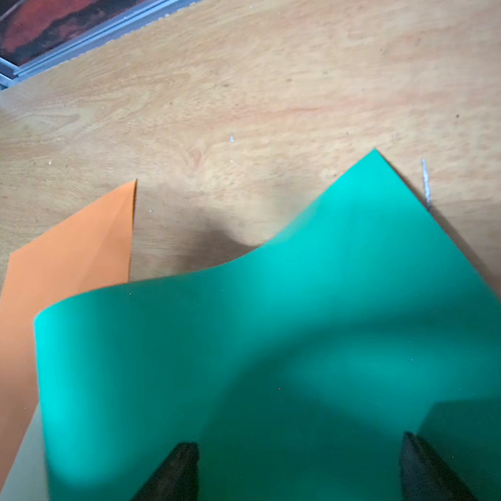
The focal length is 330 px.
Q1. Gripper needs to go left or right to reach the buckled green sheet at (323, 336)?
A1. right

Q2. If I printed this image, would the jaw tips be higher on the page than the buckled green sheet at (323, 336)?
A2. no

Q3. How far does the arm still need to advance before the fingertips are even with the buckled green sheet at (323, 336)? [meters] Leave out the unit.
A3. 0.029

